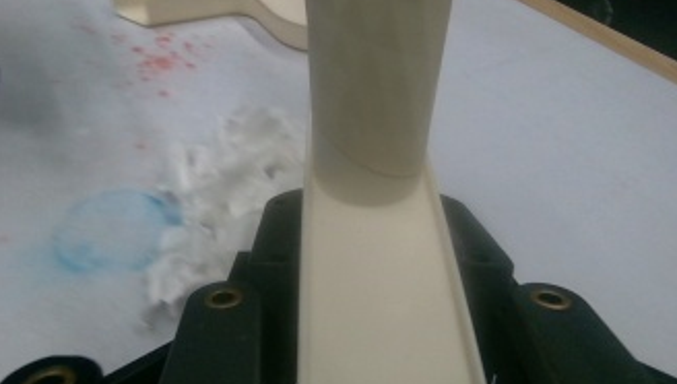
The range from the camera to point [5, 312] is 5.8 in.
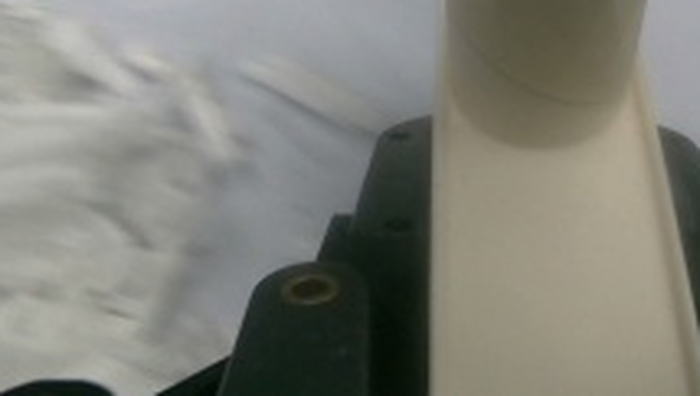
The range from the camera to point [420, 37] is 7.4 in.
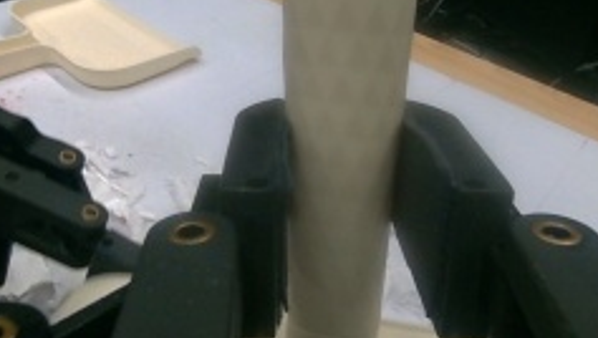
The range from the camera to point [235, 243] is 2.9 in.
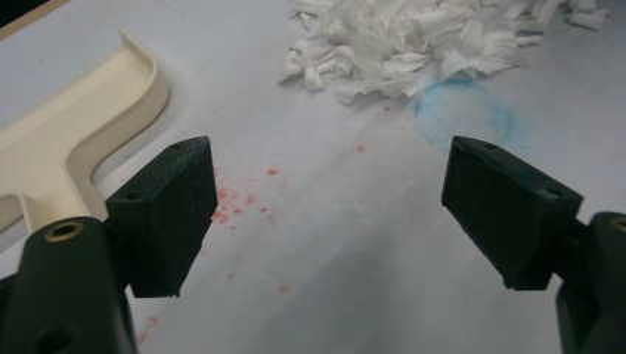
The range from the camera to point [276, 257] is 5.3 in.
